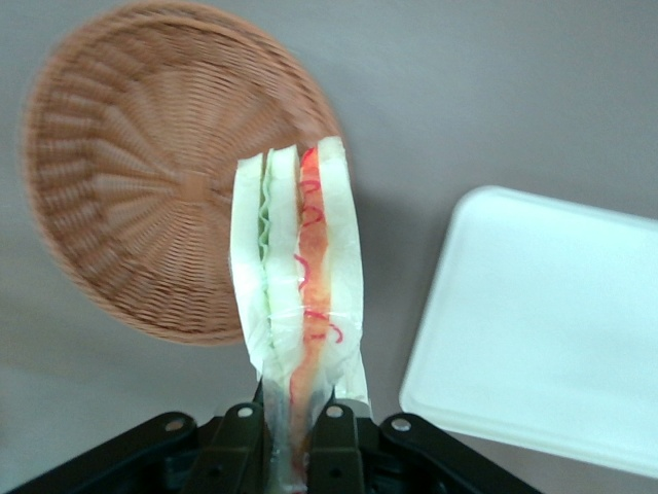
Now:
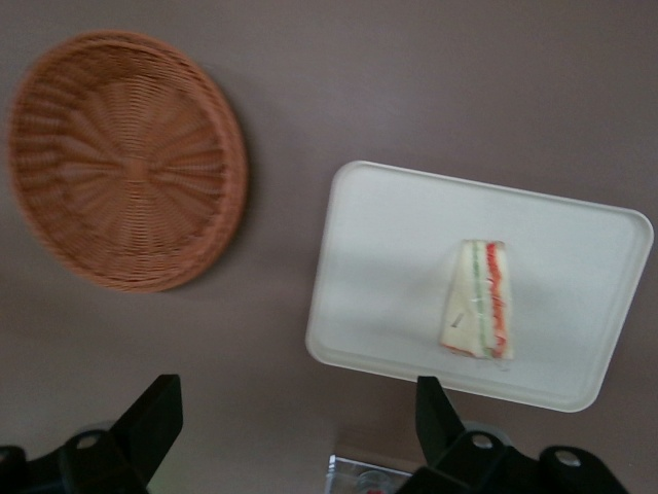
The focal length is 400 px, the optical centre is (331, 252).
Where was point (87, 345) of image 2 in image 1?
[126, 389]
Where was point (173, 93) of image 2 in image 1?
[245, 87]
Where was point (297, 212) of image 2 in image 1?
[400, 247]
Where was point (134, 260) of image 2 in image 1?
[188, 301]
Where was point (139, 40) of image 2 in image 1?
[210, 16]
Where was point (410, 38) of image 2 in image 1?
[581, 22]
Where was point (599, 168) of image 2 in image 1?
out of view
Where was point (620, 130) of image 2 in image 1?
out of view
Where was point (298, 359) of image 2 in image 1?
[384, 416]
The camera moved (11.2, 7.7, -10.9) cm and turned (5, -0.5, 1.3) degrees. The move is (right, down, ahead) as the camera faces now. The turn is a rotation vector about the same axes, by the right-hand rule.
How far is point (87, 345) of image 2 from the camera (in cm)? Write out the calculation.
In image 1: (126, 389)
Lens distortion: small
Without the rotation = (126, 389) rotated by (-5, 0.5, -1.3) degrees = (127, 433)
Disparity in y = 433 - 345 = 88 px
Pixels from centre = 433 - 252 = 181 px
Depth = (focal length * move down - pixels from centre * move ahead) / disparity = (400 * 7.7 - 181 * (-10.9)) / 88 = (3080 - (-1972.9)) / 88 = 5052.9 / 88 = 57.4 cm
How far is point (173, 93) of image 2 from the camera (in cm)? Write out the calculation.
In image 1: (245, 87)
Lens distortion: small
Without the rotation = (245, 87) rotated by (-5, 0.5, -1.3) degrees = (248, 129)
Disparity in x = 248 - 173 = 75 px
Pixels from centre = 248 - 331 = -83 px
Depth = (focal length * move right - pixels from centre * move ahead) / disparity = (400 * 11.2 - (-83) * (-10.9)) / 75 = (4480 - 904.7) / 75 = 3575.3 / 75 = 47.7 cm
